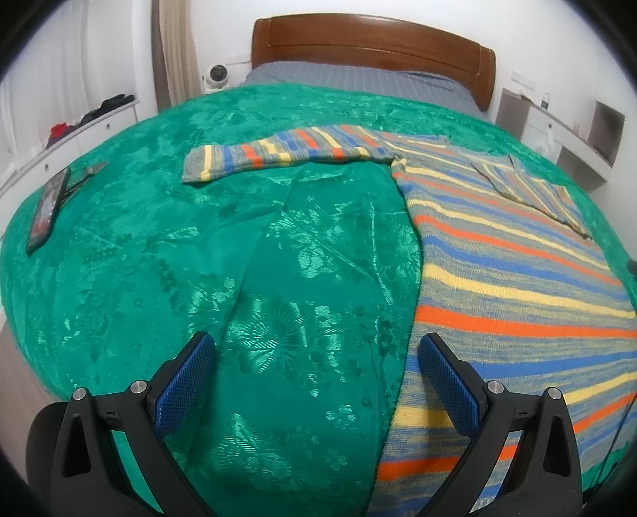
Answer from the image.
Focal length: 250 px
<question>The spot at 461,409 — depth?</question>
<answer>About 6.1 centimeters.</answer>
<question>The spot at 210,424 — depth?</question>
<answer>About 9.0 centimeters.</answer>
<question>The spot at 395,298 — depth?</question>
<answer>About 13.2 centimeters.</answer>
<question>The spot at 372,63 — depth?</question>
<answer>About 124.1 centimeters.</answer>
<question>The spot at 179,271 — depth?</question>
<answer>About 14.2 centimeters.</answer>
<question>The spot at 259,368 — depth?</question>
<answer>About 10.9 centimeters.</answer>
